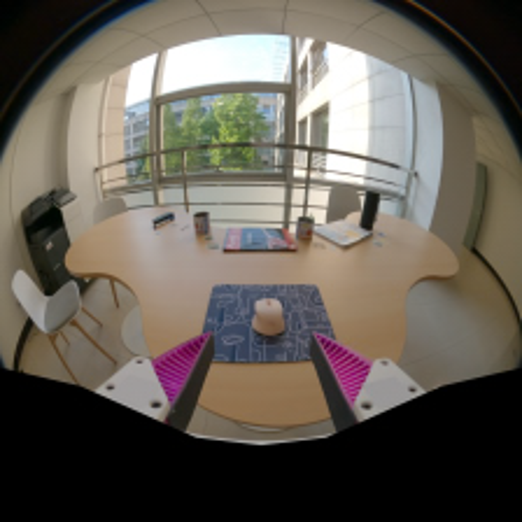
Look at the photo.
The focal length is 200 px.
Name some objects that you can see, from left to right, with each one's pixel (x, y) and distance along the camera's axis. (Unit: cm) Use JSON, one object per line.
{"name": "white chair", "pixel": [113, 206], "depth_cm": 139.1}
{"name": "black stapler", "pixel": [161, 220], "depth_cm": 98.4}
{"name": "blue mouse pad", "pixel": [229, 308], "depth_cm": 49.8}
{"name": "red and blue book", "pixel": [236, 238], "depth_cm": 82.3}
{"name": "white computer mouse", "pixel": [266, 318], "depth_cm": 43.1}
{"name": "white chair", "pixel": [343, 201], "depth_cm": 164.2}
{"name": "black cylinder", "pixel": [371, 199], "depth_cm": 90.8}

